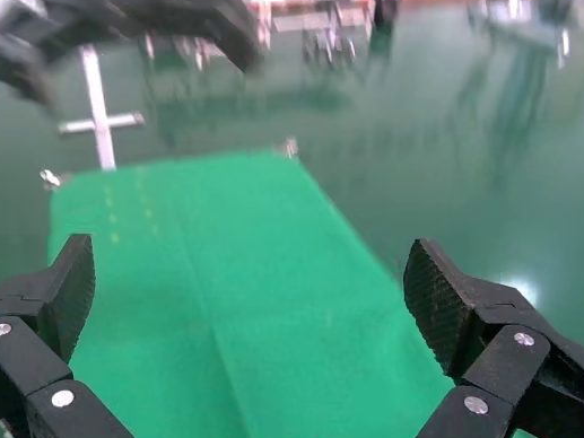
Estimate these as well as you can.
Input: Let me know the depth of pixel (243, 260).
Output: From the look of it, pixel (243, 260) is 34.6 in from the camera.
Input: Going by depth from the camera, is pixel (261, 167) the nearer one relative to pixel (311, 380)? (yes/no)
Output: No.
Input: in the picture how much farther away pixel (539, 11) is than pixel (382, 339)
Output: From the viewpoint, pixel (539, 11) is farther than pixel (382, 339) by approximately 113.6 in.
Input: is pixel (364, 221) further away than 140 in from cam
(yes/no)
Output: No.
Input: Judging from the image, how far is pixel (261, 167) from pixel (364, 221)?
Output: Measured in 3D, the distance from pixel (261, 167) to pixel (364, 221) is 27.0 in.
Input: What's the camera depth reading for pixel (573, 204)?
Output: The distance from the camera to pixel (573, 204) comes out to 73.3 in.
